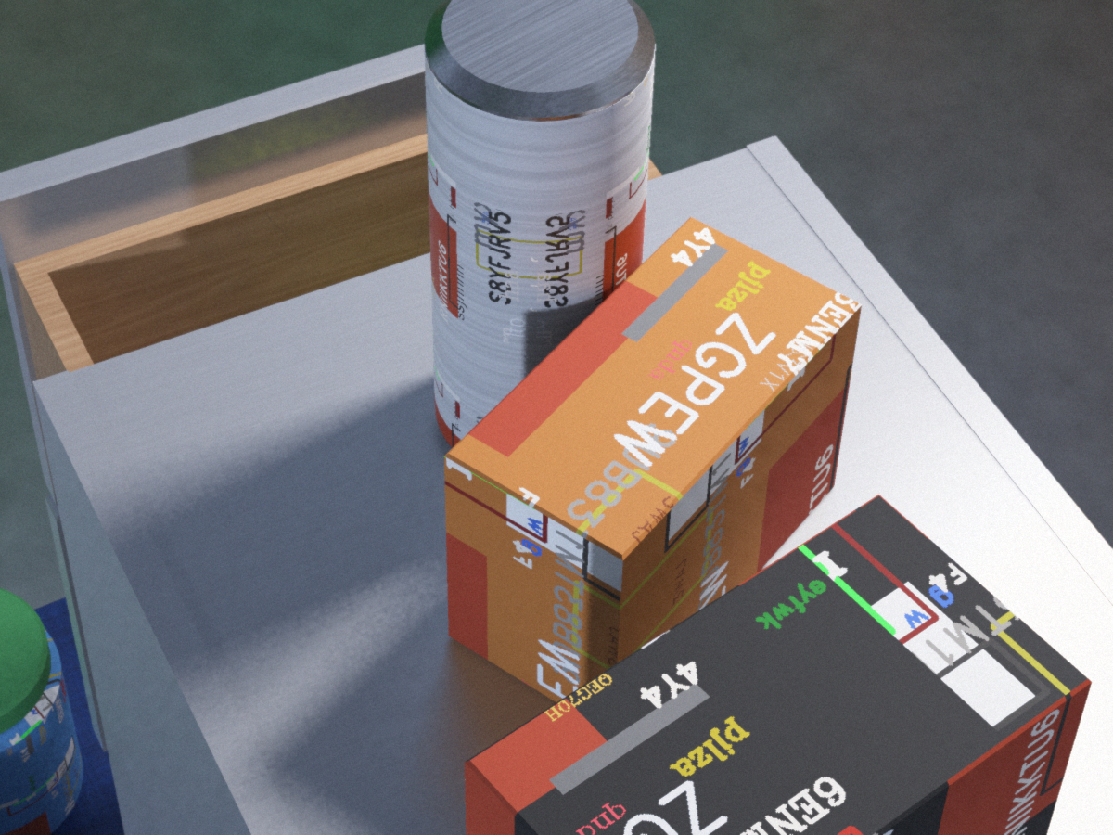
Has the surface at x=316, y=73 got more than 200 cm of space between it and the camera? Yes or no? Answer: Yes
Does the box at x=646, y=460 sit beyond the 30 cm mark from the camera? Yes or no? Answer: Yes
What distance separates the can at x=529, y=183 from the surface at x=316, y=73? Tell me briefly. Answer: They're about 234 cm apart.
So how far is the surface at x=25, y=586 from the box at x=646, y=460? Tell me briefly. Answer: I get 189 cm.
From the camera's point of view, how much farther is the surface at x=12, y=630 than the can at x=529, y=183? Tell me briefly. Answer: Something like 51 cm.
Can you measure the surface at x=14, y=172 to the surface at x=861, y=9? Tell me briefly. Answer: It comes to 231 cm.
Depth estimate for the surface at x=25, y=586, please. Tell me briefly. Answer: The surface at x=25, y=586 sits about 239 cm away.
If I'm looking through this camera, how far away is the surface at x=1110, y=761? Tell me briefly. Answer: The depth is 61 cm.
